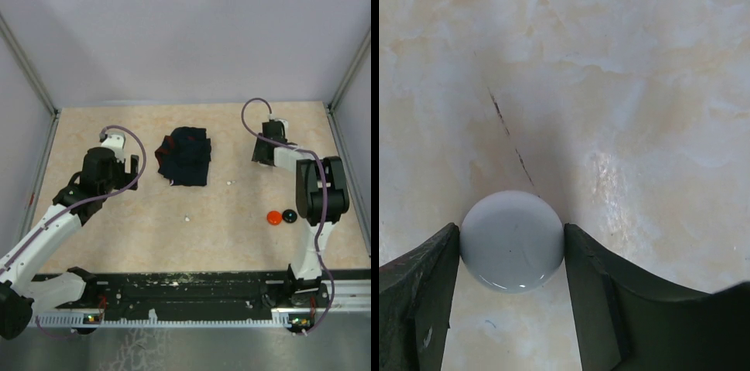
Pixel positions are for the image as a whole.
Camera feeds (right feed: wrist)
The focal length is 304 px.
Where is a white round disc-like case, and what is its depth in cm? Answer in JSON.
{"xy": [510, 241], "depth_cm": 13.1}
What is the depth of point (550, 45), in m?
0.139
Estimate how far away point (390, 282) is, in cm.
7.8
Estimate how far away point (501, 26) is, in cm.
13.9
